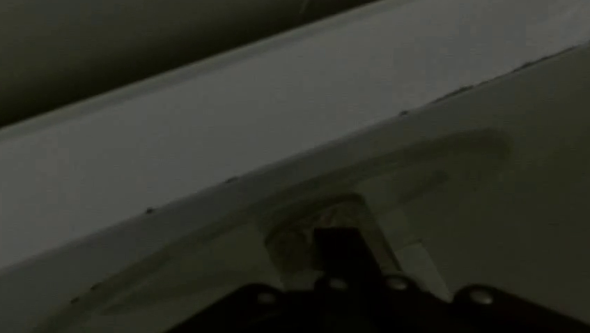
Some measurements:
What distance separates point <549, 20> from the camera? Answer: About 17.3 cm.
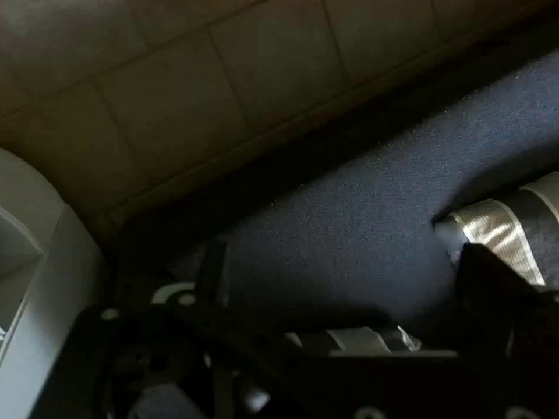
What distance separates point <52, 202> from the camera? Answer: About 92.5 cm.
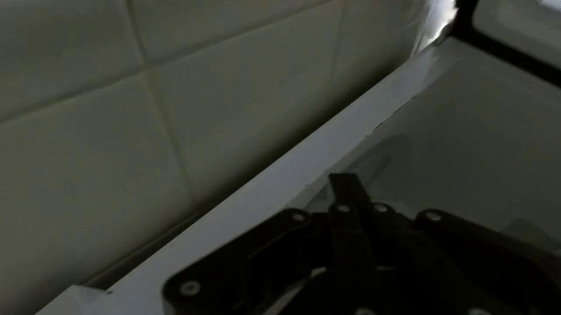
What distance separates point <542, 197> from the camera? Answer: About 38.4 cm.
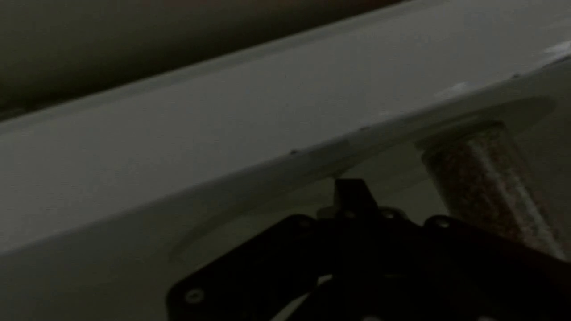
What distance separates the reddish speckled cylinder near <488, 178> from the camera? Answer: About 16.6 cm.
